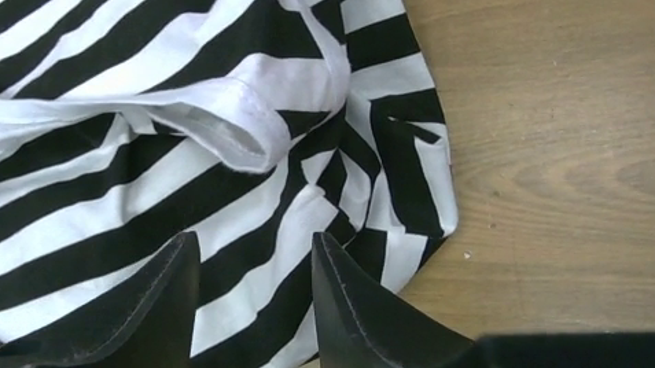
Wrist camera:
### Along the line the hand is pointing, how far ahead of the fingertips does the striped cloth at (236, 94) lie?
4.5 cm.

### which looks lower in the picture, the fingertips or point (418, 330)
Point (418, 330).

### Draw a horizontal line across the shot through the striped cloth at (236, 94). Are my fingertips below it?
Yes.

